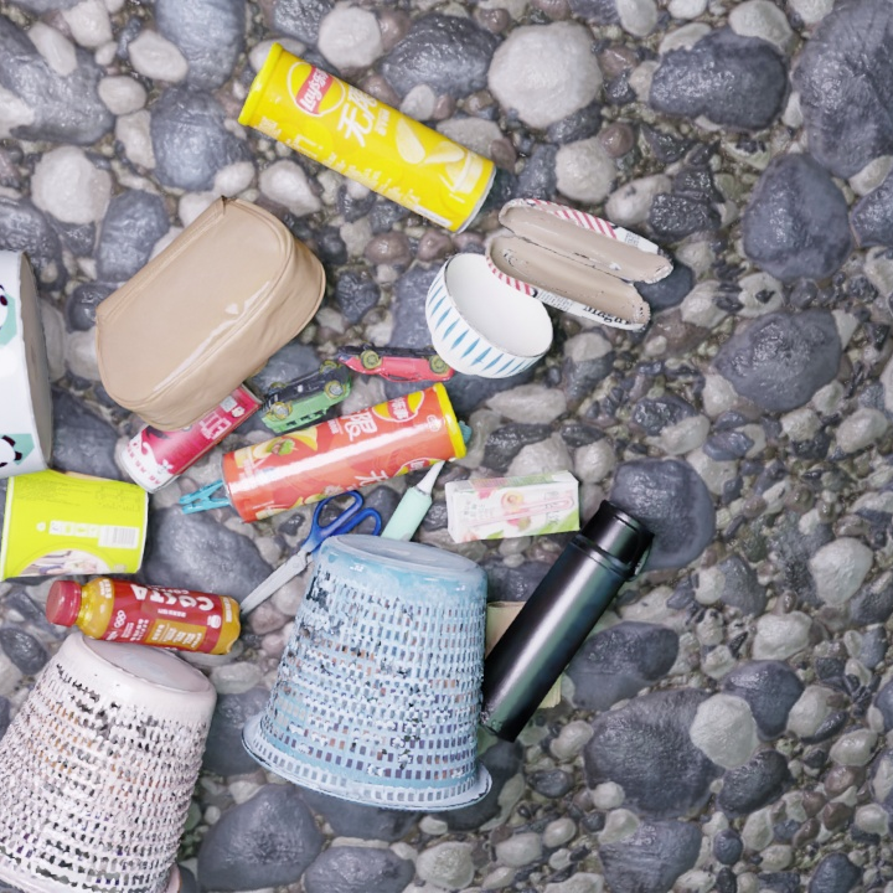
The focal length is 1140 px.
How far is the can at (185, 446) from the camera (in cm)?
103.0
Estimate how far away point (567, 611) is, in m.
1.06
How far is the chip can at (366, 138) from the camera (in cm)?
95.9
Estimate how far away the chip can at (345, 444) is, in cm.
103.4
